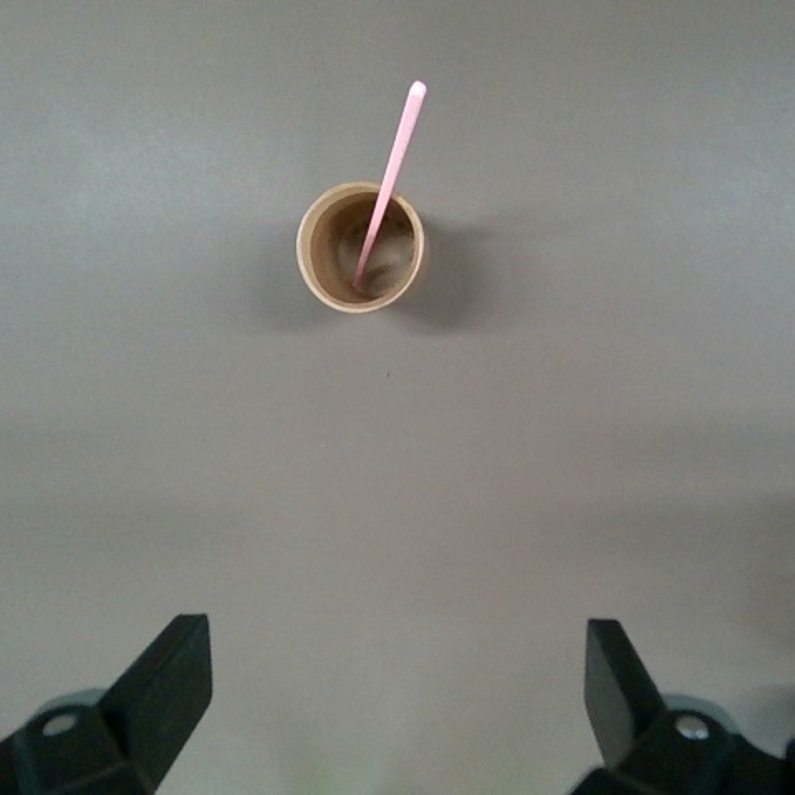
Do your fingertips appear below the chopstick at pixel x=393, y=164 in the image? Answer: Yes.
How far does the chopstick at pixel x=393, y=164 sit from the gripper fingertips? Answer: Close to 0.283 metres.
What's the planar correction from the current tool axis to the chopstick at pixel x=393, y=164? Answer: The gripper should go 0.018 metres to the left and 0.170 metres up.
